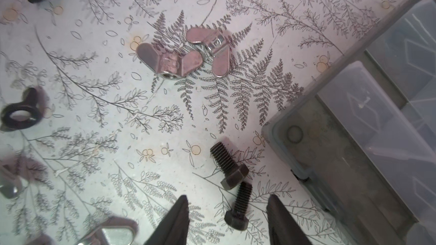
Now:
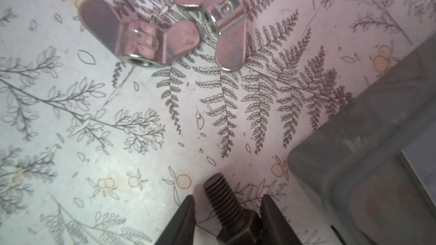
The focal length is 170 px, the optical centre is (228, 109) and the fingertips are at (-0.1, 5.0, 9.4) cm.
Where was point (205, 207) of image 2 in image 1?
[210, 166]
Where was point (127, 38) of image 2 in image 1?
[162, 63]
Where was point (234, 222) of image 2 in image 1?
[230, 168]
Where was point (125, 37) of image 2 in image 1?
[161, 62]
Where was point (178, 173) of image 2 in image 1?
[192, 144]
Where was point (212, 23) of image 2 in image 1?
[209, 51]
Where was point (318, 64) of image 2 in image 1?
[279, 70]
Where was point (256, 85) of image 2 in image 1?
[239, 86]
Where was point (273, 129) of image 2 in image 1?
[252, 113]
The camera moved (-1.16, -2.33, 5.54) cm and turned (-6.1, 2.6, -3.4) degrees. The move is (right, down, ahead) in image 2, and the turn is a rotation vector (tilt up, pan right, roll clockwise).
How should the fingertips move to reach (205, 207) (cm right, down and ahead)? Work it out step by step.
Same point in image 1: (210, 166)
Lens distortion: small
Without the rotation = (210, 166) rotated by (6.1, -2.6, 3.4) degrees = (200, 145)
Shift in y = 145 - 207 = -62 px
Pixels from centre = 145 - 109 = 36 px
Depth = (focal length * move down - pixels from centre * move ahead) / shift = (170 * (-2.33) - 36 * 5.54) / (-62) = (-396.1 - 199.44) / (-62) = -595.54 / (-62) = 9.6 cm
Right of the camera ≈ -1.3 cm
Down from the camera ≈ 5.2 cm
Offset = (right, down, depth) - fingertips = (-1.3, 5.2, 9.6) - (-0.1, 5.0, 9.4) = (-1.2, 0.2, 0.2) cm
If I closed now, would that point be between the fingertips? yes
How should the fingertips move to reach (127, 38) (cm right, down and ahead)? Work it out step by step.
Same point in image 1: (162, 63)
Lens distortion: small
Without the rotation = (162, 63) rotated by (6.1, -2.6, 3.4) degrees = (154, 37)
Shift in x = 154 - 127 = 27 px
Pixels from centre = 154 - 228 = -74 px
Depth = (focal length * move right - pixels from centre * move ahead) / shift = (170 * (-1.16) - (-74) * 5.54) / 27 = (-197.2 - (-409.96)) / 27 = 212.76 / 27 = 7.9 cm
Right of the camera ≈ -4.7 cm
Down from the camera ≈ -3.1 cm
Offset = (right, down, depth) - fingertips = (-4.7, -3.1, 7.9) - (-0.1, 5.0, 9.4) = (-4.6, -8.1, -1.5) cm
If I closed now, would that point be between the fingertips? no
